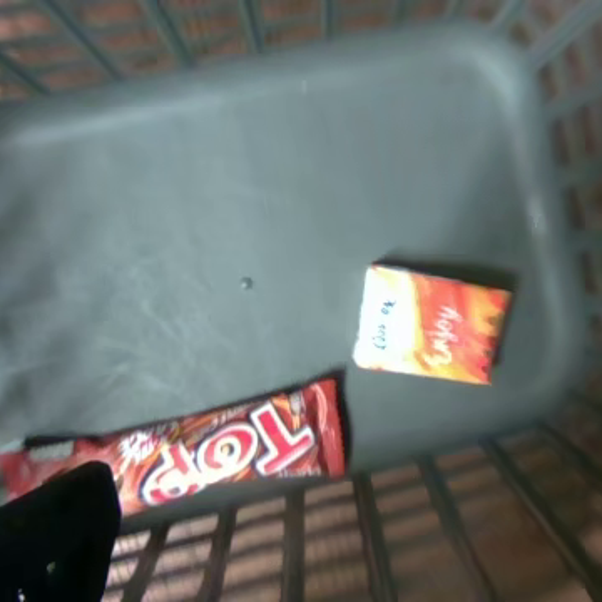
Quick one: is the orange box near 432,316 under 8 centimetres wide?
yes

